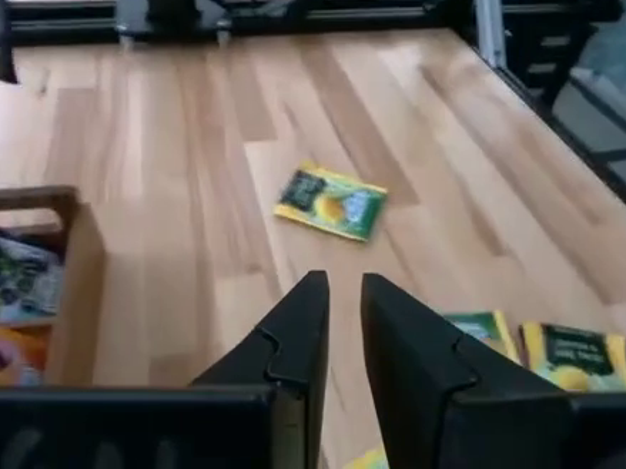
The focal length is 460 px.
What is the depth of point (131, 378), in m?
0.264
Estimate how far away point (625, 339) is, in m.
0.295
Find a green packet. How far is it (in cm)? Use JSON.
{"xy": [328, 200], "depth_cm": 37.1}
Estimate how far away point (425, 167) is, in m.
0.417
